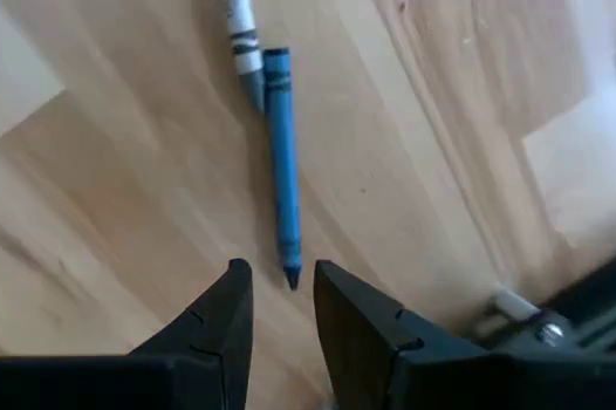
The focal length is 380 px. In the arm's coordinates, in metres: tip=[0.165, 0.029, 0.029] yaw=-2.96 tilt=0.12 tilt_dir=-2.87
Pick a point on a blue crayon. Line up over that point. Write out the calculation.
Blue crayon: pixel (281, 164)
Going straight down, the gripper lands at: (267, 220)
Gap right in the image ≈ 0.003 m
Gap up in the image ≈ 0.024 m
Image right, in the arm's axes = (cos(yaw), sin(yaw)) = (cos(-2.96), sin(-2.96)) = (-0.984, -0.181)
Image up, in the arm's axes = (-sin(yaw), cos(yaw)) = (0.181, -0.984)
Move = gap right * image right + gap up * image up = 0.003 * (-0.984, -0.181) + 0.024 * (0.181, -0.984) = (0.001, -0.024) m
Goal = tip + move = (0.165, 0.029) + (0.001, -0.024) = (0.166, 0.005) m
Length of the move = sqrt(0.001^2 + (-0.024)^2) = 0.024 m
Lined up before moving (within 0.02 m)? 0.024 >= 0.02, so no
